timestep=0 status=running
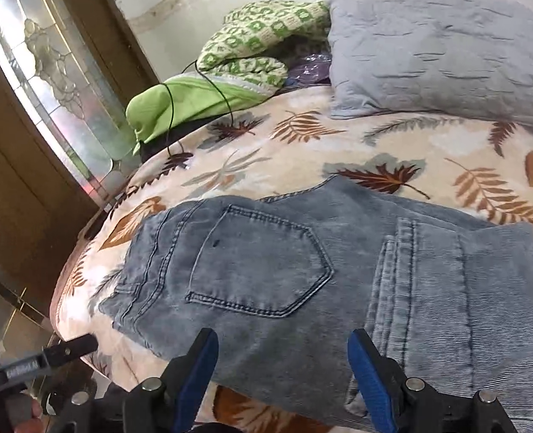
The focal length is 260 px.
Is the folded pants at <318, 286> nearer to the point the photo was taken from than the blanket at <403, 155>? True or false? True.
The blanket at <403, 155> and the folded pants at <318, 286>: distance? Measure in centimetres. 26.3 centimeters.
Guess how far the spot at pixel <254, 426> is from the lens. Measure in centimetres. 18.1 centimeters.
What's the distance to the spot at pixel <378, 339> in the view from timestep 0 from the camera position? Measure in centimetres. 17.1 centimeters.
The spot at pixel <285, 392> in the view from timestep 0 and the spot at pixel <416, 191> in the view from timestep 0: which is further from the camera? The spot at pixel <416, 191> in the view from timestep 0.
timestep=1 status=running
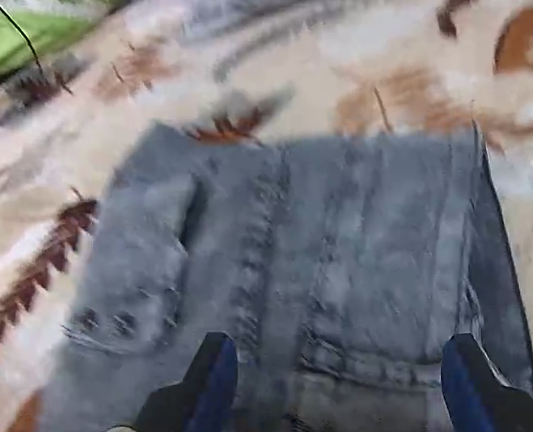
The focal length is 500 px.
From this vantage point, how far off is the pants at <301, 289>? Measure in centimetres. 22.4 centimeters.
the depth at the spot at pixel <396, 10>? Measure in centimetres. 47.7 centimeters.
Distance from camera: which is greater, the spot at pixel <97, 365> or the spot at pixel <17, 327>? The spot at pixel <17, 327>.
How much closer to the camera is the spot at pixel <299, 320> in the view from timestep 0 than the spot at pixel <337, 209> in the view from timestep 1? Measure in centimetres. 4.4 centimeters.
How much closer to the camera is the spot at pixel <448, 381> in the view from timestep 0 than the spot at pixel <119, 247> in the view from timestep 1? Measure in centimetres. 15.8 centimeters.
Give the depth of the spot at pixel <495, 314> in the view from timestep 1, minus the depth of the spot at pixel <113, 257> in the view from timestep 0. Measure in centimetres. -19.0 centimeters.
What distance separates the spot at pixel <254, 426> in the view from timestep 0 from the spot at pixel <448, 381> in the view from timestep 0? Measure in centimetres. 17.2 centimeters.
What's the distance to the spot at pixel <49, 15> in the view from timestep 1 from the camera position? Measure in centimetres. 64.7 centimeters.
